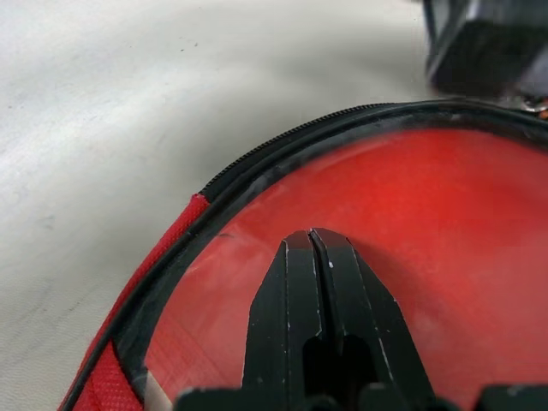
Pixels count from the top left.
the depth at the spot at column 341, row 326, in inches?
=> 2.4 inches.
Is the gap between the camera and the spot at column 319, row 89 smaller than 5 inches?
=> No.
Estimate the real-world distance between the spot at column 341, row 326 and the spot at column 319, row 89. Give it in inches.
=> 5.7 inches.
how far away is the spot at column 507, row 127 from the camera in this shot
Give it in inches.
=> 4.7 inches.
